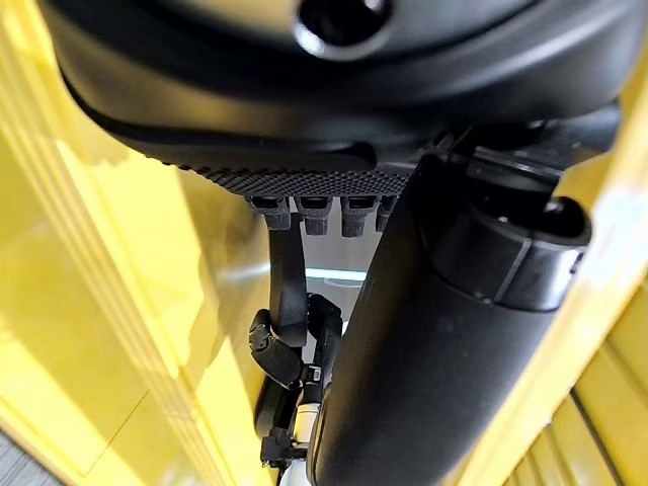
How much distance separates the camera from the spot at (x=462, y=403) (millimetres)? No need to be exact. Spell it out. Seventy millimetres
What depth does the camera see the spot at (x=396, y=415) at (millimetres)? No need to be exact. Spell it out. Seventy-five millimetres
depth of the spot at (x=302, y=41)
Answer in millimetres. No need to be exact. Spell it out. Forty-three millimetres
Estimate the camera's range to the spot at (x=267, y=188). Answer in millimetres. No need to be exact. Spell it out. Ninety-one millimetres
So how far away from us is the spot at (x=446, y=321) in this picture (millimetres)? No need to be exact. Spell it out. Sixty millimetres
What is the depth value of the spot at (x=365, y=309) (millimetres)? No need to be exact. Spell it out. Seventy-six millimetres
Depth reading at the spot at (x=371, y=365) (millimetres)? No need to be exact. Spell it out. Seventy-four millimetres
